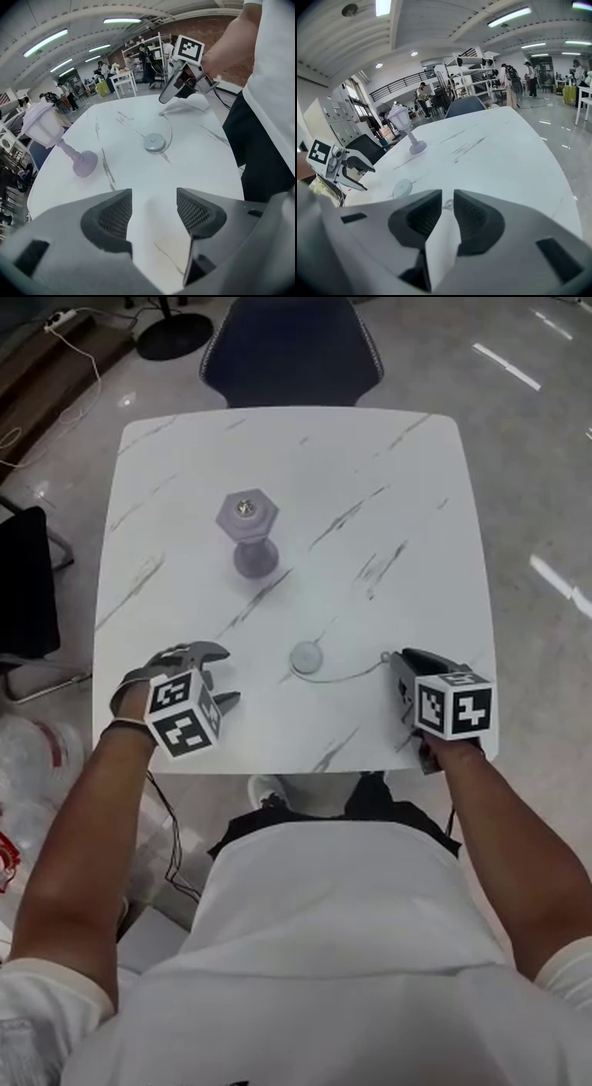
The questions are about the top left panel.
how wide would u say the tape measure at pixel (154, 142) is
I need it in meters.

0.056 meters, roughly.

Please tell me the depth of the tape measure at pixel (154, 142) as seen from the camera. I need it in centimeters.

21.2 centimeters.

